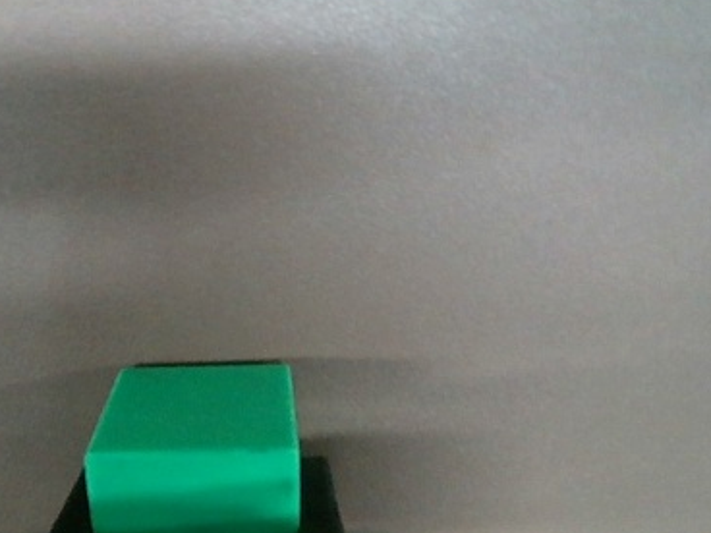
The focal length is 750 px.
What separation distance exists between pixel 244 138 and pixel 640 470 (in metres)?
0.11

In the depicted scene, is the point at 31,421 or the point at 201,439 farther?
the point at 31,421

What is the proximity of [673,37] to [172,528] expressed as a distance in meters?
0.13

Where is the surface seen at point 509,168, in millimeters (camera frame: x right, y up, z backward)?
(29, 19, -150)

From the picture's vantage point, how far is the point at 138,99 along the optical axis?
13.6 cm

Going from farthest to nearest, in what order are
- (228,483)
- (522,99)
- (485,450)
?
1. (485,450)
2. (522,99)
3. (228,483)

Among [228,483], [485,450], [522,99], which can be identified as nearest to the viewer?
[228,483]

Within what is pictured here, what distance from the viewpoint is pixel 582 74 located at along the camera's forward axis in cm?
14.7

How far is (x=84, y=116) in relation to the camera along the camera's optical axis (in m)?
0.14

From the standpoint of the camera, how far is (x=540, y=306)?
159mm

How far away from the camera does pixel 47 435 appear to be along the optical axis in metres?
0.15

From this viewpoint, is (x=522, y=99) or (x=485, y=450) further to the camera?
(x=485, y=450)

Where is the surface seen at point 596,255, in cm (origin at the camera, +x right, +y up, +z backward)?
(4.8, 0.2, -15.8)

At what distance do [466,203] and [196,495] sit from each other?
0.07 m

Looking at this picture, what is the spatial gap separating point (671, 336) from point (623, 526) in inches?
1.76

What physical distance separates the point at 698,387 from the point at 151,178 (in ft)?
0.40

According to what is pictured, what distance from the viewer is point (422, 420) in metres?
0.16

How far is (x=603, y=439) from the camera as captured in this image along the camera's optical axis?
170 millimetres

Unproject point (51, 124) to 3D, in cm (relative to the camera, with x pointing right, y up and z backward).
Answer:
(-5.8, 2.7, -13.4)

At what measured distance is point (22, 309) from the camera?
0.470 feet

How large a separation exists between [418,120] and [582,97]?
0.03 m

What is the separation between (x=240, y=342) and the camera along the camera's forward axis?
15.2 cm
